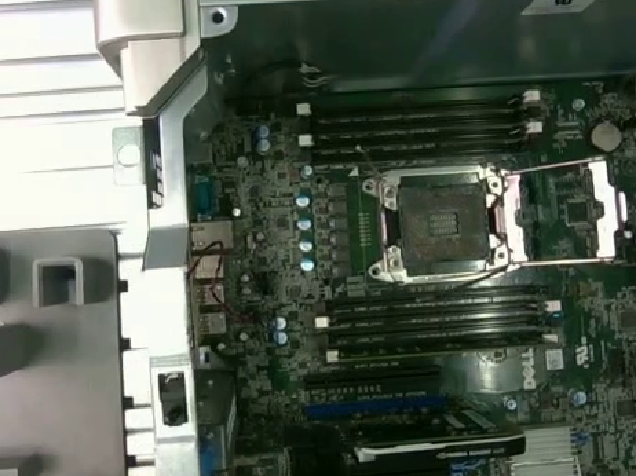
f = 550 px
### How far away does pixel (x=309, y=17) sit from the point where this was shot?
23.3cm

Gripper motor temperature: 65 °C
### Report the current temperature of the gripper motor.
The gripper motor is at 65 °C.

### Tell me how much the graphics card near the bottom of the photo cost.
Can't tell from the photo.

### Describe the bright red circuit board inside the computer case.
The circuit board is actually green, not bright red.

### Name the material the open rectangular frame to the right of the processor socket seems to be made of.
Metal

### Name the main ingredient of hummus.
Chickpeas

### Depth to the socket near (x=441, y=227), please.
36.5cm

